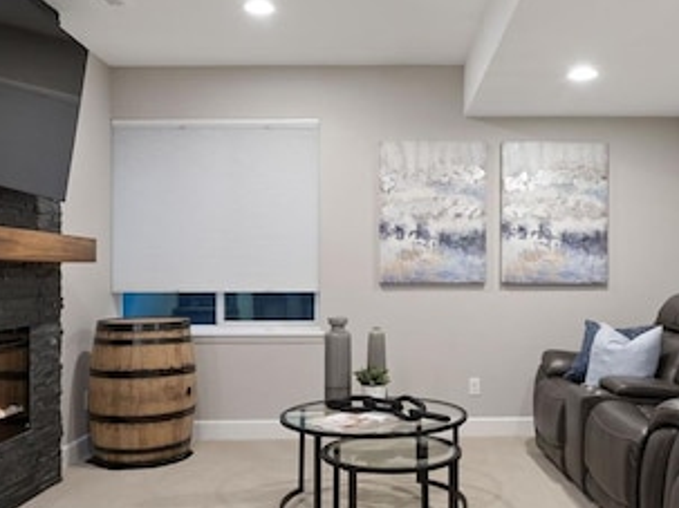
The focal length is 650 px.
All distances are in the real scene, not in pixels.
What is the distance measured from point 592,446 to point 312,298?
229 cm

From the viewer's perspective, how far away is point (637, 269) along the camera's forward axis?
442 centimetres

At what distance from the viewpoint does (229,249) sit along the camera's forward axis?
15.0 ft

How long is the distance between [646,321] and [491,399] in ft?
4.05

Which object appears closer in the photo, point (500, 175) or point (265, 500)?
point (265, 500)

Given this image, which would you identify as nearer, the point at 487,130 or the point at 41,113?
the point at 41,113

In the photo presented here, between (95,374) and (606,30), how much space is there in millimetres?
3309

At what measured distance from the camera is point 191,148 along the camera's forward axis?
4.62 meters

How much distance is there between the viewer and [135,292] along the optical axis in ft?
15.2

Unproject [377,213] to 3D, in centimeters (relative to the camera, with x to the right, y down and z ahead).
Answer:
(28, -27, 451)

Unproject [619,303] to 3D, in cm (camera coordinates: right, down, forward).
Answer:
(199, 35, 440)

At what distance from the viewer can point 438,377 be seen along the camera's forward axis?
4.41 meters

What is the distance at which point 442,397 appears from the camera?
440 cm

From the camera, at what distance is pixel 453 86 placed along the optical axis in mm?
4515

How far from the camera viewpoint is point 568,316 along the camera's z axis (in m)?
4.40

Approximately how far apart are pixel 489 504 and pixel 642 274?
2.26 m

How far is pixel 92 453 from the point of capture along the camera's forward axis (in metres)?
4.15

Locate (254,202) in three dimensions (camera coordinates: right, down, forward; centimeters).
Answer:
(-57, -34, 457)

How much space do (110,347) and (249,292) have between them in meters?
1.04

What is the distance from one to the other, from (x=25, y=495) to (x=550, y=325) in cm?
331
